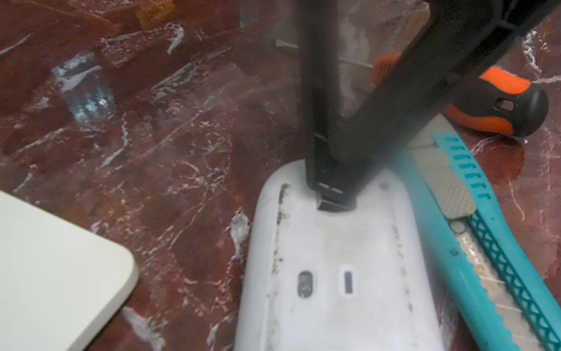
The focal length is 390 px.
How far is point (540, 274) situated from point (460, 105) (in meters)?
0.079

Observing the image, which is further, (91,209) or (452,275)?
(91,209)

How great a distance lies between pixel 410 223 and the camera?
11.4 centimetres

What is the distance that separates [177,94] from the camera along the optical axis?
21.8 centimetres

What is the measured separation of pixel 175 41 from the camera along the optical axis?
25.9 centimetres

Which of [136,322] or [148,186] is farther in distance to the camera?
[148,186]

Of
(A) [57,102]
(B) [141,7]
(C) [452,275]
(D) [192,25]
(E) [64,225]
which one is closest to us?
(C) [452,275]

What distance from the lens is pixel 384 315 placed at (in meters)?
0.090

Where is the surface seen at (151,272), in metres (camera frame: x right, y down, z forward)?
(-0.043, 0.032, 0.141)

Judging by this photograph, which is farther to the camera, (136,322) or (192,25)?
(192,25)

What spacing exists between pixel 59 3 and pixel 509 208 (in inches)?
12.57

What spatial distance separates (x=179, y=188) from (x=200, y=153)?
0.021m

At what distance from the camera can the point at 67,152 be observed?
0.191 meters

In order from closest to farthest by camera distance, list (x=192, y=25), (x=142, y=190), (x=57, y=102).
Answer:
(x=142, y=190), (x=57, y=102), (x=192, y=25)

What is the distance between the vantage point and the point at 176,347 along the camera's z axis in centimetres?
12.1

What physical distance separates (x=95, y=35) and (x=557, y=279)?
282mm

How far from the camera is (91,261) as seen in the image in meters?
0.134

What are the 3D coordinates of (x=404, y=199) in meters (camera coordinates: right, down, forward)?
(0.041, 0.008, 0.122)

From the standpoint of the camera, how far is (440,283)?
12.3 cm

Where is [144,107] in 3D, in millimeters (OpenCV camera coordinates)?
(-66, -31, 211)

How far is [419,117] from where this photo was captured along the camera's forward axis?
0.100 metres

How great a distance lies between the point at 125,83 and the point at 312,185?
0.493 ft

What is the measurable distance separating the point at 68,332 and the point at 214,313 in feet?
0.130
